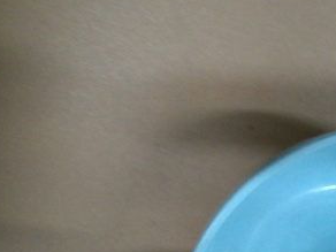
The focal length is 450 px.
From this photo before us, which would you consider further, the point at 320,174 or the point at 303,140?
the point at 303,140

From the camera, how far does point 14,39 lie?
0.192m

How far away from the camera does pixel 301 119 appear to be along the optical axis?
18.1 cm

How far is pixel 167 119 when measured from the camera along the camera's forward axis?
188mm

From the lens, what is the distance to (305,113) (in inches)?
7.13

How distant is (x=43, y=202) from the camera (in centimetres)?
19.8

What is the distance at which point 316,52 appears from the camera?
17.8 cm

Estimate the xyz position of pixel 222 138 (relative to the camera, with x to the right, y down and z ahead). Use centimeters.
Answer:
(2.3, 0.5, 18.6)

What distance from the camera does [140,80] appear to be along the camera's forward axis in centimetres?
18.7

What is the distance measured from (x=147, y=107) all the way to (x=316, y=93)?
69 mm

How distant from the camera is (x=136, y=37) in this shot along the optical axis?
186mm

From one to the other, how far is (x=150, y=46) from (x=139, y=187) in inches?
2.32

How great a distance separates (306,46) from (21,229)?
0.145 metres

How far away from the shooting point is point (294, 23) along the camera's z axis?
0.178 meters

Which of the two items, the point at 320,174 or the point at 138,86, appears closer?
the point at 320,174

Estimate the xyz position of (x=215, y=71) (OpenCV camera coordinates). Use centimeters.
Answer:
(2.0, -2.2, 18.4)

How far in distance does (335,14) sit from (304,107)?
0.039 meters

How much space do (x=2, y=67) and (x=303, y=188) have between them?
132 mm

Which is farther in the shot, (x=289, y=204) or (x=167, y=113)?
(x=167, y=113)

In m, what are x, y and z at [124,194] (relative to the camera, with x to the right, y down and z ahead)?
(-0.018, 0.030, 0.193)

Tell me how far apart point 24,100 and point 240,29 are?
9.4cm
